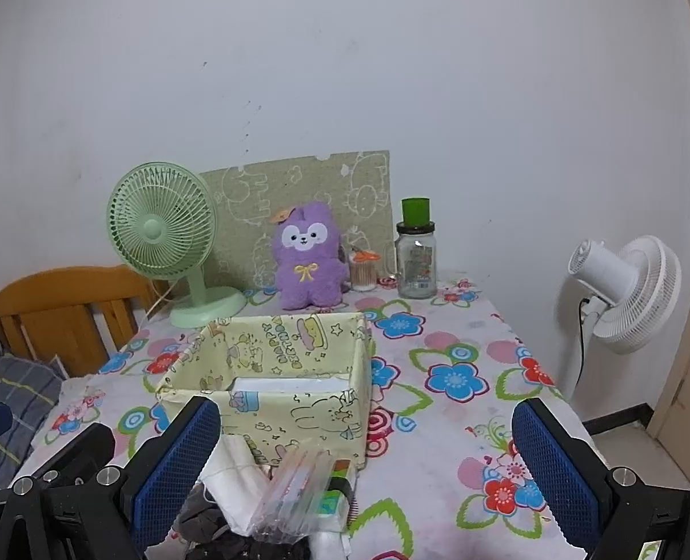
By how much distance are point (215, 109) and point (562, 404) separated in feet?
2.698

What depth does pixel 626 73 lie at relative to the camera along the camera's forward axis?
588 millimetres

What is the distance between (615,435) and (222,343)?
1444 mm

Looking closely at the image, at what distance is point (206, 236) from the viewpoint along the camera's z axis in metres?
0.578

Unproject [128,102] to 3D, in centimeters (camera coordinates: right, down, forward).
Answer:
(-52.5, -43.5, 65.3)

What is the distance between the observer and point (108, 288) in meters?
0.778

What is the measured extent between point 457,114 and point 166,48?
68.6 cm

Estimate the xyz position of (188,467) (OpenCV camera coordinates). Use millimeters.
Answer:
(-44, 51, 80)

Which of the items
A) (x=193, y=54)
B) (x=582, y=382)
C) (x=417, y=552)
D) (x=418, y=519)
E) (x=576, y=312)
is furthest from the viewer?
(x=582, y=382)

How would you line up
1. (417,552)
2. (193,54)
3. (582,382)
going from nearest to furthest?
(417,552) < (193,54) < (582,382)

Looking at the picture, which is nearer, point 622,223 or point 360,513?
point 360,513

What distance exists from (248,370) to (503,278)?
0.635 metres

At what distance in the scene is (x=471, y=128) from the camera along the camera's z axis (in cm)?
68.3

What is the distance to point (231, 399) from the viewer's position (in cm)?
27.8

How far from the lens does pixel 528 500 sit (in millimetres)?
232

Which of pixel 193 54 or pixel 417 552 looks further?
pixel 193 54

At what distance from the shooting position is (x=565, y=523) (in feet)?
0.190

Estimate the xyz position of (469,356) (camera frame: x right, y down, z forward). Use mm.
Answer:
(173, 106, 461)

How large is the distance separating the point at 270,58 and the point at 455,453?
30.58 inches

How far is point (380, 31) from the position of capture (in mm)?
612

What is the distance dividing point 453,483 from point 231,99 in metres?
0.783

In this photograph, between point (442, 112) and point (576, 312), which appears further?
point (576, 312)

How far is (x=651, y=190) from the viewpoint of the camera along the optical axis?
69.2 cm
